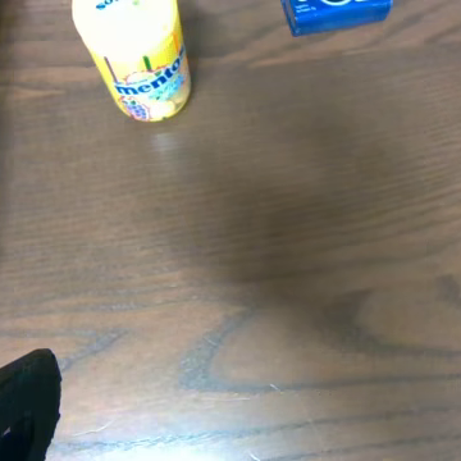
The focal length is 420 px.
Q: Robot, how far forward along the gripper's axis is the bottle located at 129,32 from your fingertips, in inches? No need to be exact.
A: around 7in
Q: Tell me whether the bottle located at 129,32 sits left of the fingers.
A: yes
